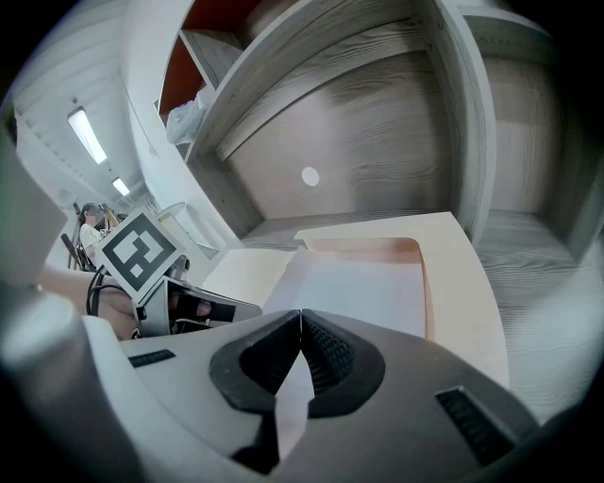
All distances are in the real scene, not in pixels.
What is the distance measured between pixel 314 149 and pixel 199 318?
13.85 inches

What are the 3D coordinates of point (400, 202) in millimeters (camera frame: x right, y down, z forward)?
(206, -80, 252)

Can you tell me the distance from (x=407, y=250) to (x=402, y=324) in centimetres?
10.3

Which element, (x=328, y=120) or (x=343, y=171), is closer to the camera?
(x=328, y=120)

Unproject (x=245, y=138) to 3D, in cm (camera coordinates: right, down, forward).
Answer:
(-15.0, -28.5, 32.9)

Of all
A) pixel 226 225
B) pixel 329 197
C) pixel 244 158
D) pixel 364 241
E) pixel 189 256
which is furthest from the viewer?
pixel 189 256

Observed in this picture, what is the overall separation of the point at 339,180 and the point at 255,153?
255mm

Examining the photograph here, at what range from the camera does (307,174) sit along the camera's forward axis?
336mm

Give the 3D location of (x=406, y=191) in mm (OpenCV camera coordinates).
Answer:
(207, -98, 232)

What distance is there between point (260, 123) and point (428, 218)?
15.36 inches

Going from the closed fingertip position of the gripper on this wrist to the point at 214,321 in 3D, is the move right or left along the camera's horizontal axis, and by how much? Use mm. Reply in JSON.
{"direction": "left", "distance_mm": 86}

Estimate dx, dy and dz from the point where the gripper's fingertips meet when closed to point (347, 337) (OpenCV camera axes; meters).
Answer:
(0.032, -0.002, -0.042)

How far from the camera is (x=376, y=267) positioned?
193mm

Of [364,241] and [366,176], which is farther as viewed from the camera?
[366,176]

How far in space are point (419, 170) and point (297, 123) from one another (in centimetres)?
25.7

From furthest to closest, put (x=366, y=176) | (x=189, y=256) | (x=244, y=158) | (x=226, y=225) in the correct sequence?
(x=189, y=256) → (x=226, y=225) → (x=244, y=158) → (x=366, y=176)

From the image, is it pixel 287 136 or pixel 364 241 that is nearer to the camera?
pixel 364 241

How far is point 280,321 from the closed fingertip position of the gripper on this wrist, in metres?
0.02

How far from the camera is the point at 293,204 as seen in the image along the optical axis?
42.7 cm

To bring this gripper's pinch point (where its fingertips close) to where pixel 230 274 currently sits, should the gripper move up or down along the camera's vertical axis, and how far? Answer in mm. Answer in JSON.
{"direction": "down", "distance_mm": 31}

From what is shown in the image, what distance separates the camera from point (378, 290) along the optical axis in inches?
6.55

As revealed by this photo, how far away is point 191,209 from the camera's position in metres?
1.18

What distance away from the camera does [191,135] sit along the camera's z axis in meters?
0.23

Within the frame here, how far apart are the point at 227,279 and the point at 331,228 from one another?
0.28m

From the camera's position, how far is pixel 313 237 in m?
0.23

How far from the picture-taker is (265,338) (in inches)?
2.64

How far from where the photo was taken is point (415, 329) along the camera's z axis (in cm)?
10.9
